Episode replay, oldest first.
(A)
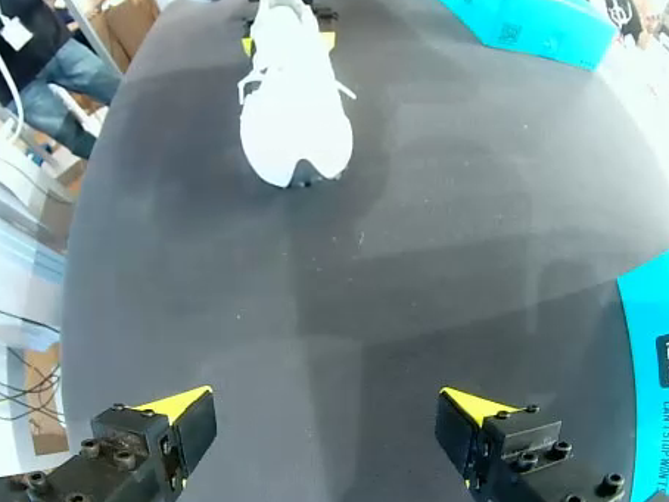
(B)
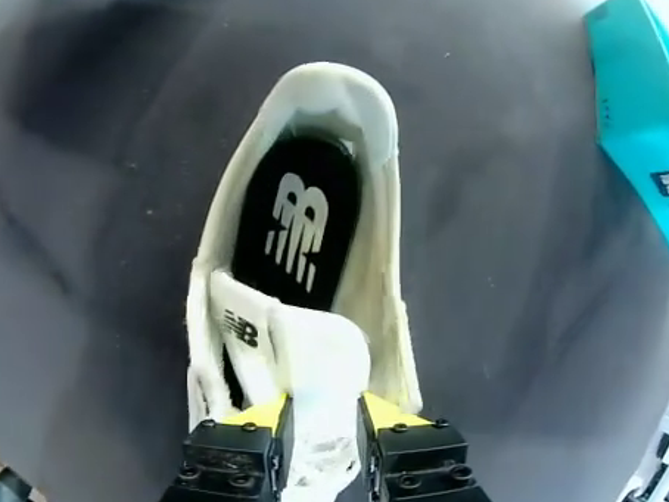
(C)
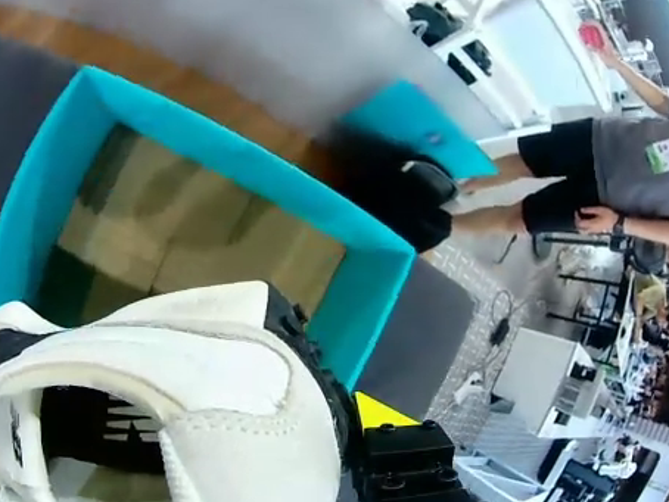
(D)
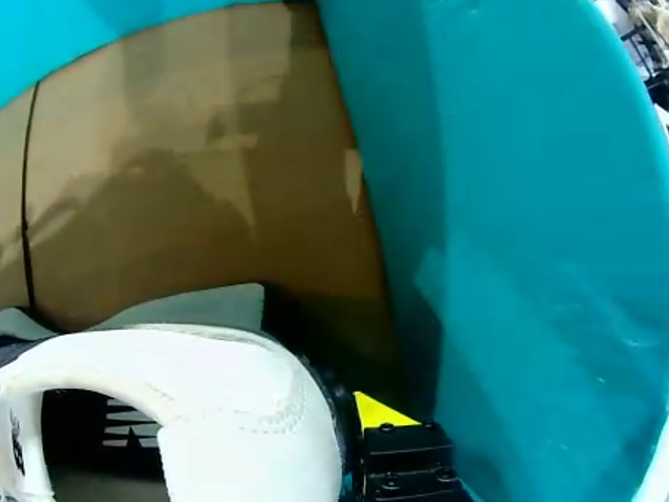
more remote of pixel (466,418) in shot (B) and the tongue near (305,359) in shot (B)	pixel (466,418) in shot (B)
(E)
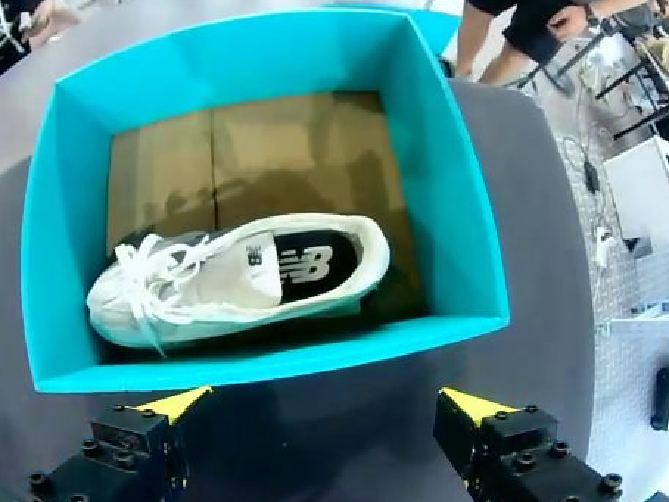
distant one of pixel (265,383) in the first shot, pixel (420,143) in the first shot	pixel (420,143) in the first shot
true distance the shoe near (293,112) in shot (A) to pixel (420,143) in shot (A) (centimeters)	14.6
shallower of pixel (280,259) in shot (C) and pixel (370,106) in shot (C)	pixel (280,259) in shot (C)
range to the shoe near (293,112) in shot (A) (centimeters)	23.5
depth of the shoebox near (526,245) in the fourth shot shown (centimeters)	6.3
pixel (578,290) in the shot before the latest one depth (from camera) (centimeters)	4.9
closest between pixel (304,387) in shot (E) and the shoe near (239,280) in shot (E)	shoe near (239,280) in shot (E)
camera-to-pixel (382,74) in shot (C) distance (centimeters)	70.1
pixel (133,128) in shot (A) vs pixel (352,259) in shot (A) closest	pixel (352,259) in shot (A)
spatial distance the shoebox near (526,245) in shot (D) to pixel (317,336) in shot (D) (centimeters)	10.8
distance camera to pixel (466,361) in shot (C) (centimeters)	169.9
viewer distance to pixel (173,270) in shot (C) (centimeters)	33.2
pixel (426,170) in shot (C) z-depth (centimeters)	97.2
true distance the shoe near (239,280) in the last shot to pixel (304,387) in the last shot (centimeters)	14.8
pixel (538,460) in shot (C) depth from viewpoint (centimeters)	270.0
